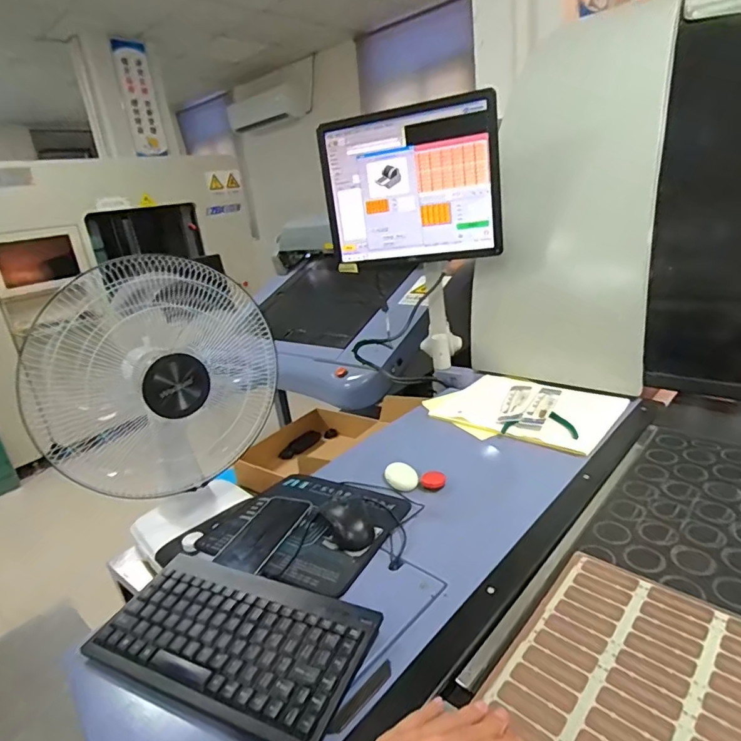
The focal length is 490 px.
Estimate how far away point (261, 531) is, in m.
0.68
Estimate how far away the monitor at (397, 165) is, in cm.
105.5
